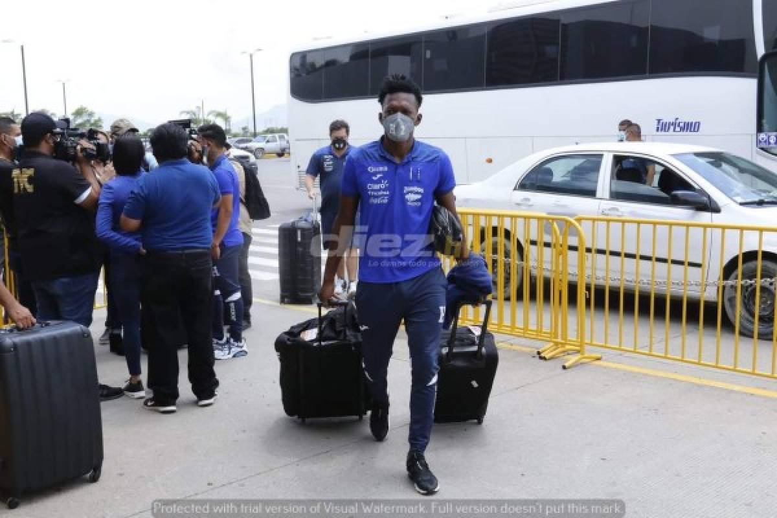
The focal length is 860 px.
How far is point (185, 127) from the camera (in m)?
7.145
